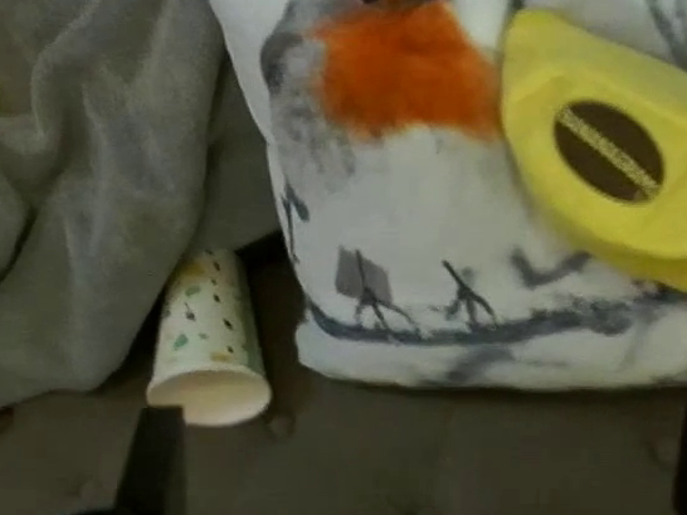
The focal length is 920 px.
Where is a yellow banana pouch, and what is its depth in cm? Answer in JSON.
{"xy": [680, 186], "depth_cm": 35.9}
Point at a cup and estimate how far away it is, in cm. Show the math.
Pixel: (210, 384)
Opposite edges: (179, 267), (216, 426)
Size in the image = sqrt((216 - 179)^2 + (426 - 267)^2) = 163 px
Real size: about 12.0 cm
Distance from the camera = focal length * real size / size in the image = 920 * 12.0 / 163 = 67.7 cm
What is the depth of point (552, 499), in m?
0.553
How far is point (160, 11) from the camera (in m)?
0.557
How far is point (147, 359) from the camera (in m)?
0.736
